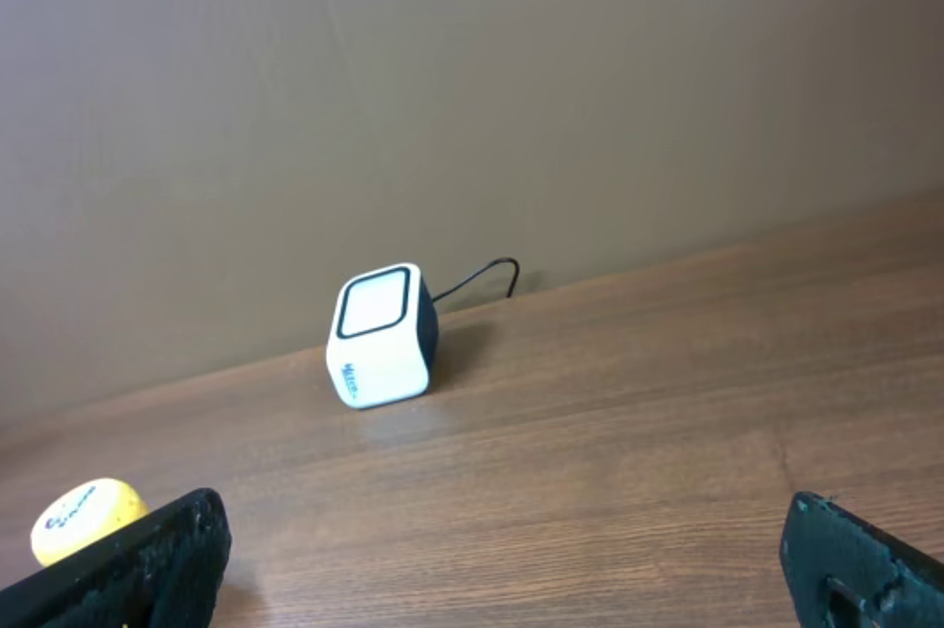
In the direction the gripper is pointing, how far off is the round yellow container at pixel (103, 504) in cm?
=> The round yellow container: 19 cm.
Tell me which way, left or right, the TCP should go for the white barcode scanner.
=> Left, I think.
How far laterally do the gripper fingers have to travel to be aligned with the round yellow container in cm?
=> Probably 24 cm to the left.
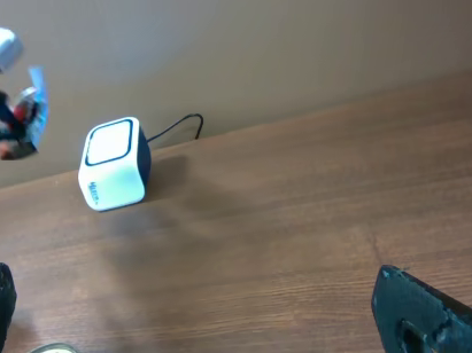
In the direction the gripper is pointing, how far off is the white barcode scanner in cm?
=> The white barcode scanner: 39 cm.
Tell me which way, left or right, the TCP should go for the white barcode scanner.
=> Left, I think.
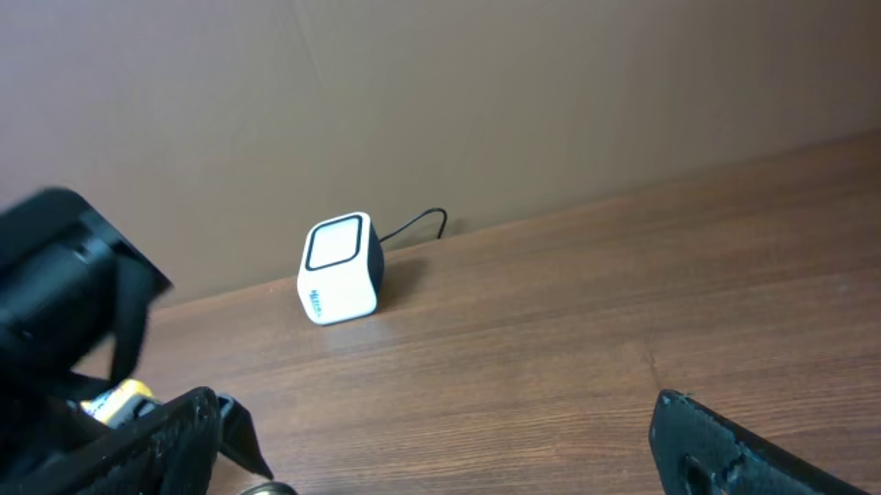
In the direction the gripper is pointing, how far off is the white barcode scanner in cm?
=> The white barcode scanner: 38 cm.
Tell me which way, left or right, the TCP should go for the white barcode scanner.
=> Left, I think.
